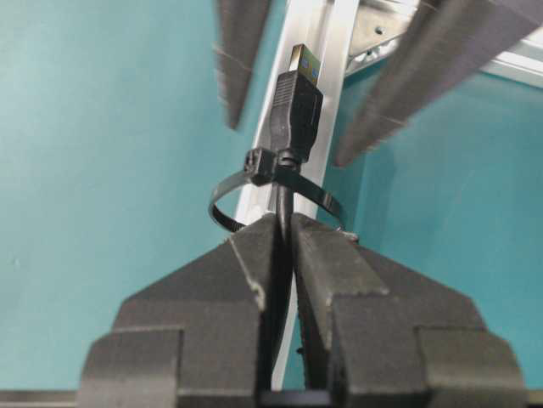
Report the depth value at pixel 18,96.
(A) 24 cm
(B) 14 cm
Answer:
A
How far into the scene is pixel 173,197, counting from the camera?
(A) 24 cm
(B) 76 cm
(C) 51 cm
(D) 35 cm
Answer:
A
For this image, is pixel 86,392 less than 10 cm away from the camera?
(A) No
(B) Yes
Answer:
B
